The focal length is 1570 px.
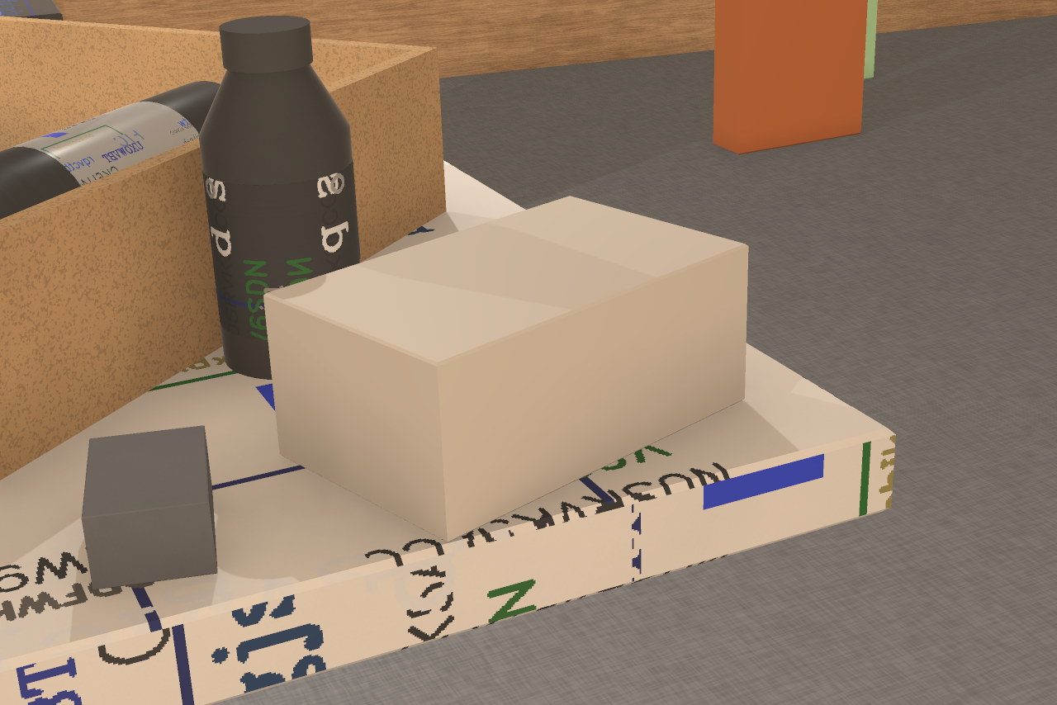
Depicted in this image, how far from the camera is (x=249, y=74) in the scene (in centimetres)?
51.7

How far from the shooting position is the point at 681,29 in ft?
13.13

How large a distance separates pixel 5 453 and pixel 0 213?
0.401ft

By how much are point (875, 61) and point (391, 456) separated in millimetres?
3617

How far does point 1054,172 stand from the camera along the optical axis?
2964mm

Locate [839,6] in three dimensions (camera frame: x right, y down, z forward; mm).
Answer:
(617, -687, 3124)

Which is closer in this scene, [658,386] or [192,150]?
[658,386]

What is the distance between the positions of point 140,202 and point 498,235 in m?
0.12

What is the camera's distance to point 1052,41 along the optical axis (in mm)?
4015

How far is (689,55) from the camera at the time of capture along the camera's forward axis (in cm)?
399.6

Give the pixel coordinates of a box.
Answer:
(506,358)

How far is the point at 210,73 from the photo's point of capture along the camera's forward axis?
2.422 feet

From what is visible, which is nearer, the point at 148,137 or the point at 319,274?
the point at 319,274

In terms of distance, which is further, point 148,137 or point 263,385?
point 148,137

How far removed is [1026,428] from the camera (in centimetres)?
196.7

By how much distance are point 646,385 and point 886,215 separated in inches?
93.37

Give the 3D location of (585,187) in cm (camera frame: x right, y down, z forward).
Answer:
(10.7, -31.1, 297.0)

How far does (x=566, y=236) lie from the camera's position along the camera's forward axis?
51.0cm

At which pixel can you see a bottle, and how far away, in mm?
(272, 179), 518 mm
